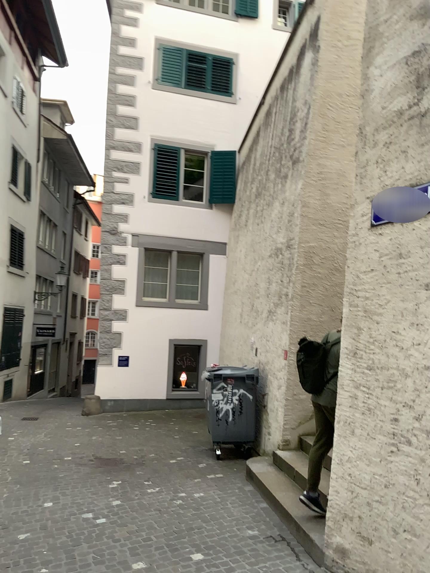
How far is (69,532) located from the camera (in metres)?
4.36

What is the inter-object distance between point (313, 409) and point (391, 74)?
9.45 feet

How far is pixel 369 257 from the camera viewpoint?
3596 mm

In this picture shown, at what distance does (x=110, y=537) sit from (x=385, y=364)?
2.86m

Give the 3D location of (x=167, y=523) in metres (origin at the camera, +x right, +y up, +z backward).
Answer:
(-0.45, -2.23, -4.47)

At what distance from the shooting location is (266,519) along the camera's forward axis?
14.7 ft

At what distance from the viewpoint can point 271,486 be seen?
15.6 ft

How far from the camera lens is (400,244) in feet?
10.9

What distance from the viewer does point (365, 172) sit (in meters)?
3.76

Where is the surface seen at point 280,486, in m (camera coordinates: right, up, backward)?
(0.63, -1.98, -4.72)

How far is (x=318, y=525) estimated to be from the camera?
3.99 m

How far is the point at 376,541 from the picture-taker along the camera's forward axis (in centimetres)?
318

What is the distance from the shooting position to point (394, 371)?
3.22m

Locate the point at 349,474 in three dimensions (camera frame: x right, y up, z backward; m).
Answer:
(0.97, -1.38, -3.47)
